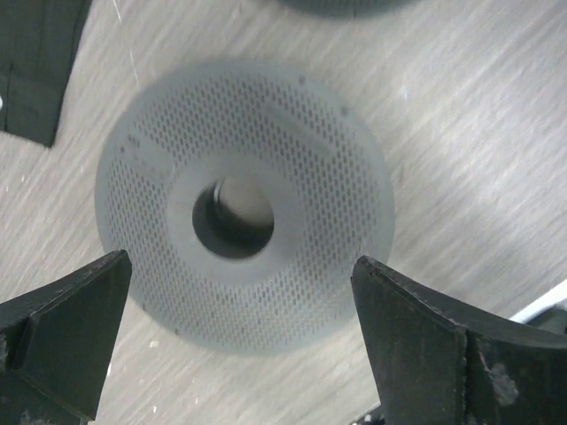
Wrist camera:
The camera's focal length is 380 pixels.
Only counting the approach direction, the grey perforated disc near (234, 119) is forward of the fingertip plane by 111 mm.
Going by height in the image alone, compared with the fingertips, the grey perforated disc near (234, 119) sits higher.
